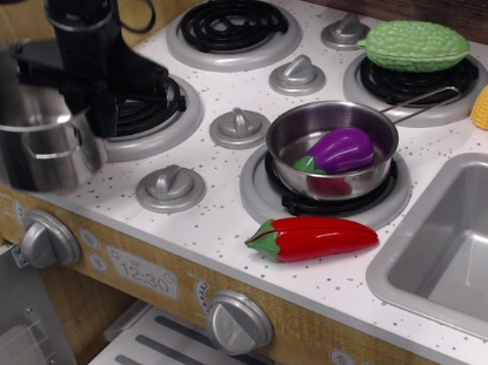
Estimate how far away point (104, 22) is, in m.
0.437
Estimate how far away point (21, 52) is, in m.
0.475
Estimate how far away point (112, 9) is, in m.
0.443
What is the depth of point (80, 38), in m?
0.447
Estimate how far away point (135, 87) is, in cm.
49.7
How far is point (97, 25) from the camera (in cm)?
43.6
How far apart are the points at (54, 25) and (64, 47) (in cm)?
2.4
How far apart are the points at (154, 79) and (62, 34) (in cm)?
6.2
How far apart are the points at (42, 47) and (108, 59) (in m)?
0.051
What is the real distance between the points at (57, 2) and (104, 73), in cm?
5.7
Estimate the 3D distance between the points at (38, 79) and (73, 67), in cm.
3.9
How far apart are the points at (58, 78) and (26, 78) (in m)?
0.022
